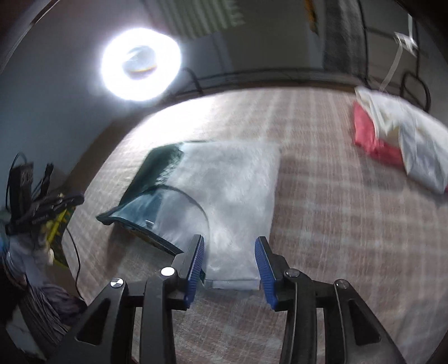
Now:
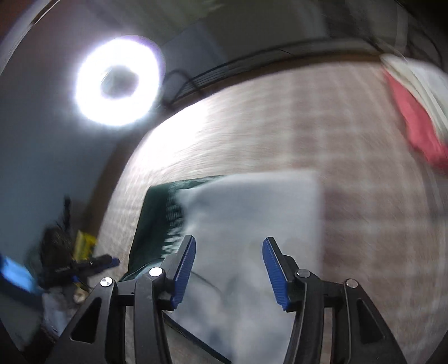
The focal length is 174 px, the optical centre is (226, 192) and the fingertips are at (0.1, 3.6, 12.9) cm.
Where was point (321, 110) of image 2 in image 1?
[293, 116]
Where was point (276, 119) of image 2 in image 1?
[260, 117]
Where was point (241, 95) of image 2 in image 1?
[238, 99]
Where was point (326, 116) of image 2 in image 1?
[295, 119]
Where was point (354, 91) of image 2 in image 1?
[322, 108]
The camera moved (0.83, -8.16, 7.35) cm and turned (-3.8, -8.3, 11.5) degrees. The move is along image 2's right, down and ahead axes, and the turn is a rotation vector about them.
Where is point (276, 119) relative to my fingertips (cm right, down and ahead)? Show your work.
In image 1: (260, 117)
Lens distortion: too large to triangulate
Estimated depth ≈ 21.6 cm
Right of the camera ≈ 6.9 cm
Down from the camera ≈ -9.9 cm
Offset = (right, down, depth) - fingertips = (6.9, -9.9, 21.6) - (0.1, 3.6, 12.9) = (6.8, -13.5, 8.7) cm
Between the fingers? no
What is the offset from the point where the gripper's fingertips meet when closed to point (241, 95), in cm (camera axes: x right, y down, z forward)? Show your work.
In image 1: (238, 99)
Lens distortion: too large to triangulate
Estimated depth ≈ 28.3 cm
Right of the camera ≈ 2.8 cm
Down from the camera ≈ -17.9 cm
Offset = (right, down, depth) - fingertips = (2.8, -17.9, 28.3) - (0.1, 3.6, 12.9) = (2.7, -21.5, 15.4) cm
Between the fingers? no
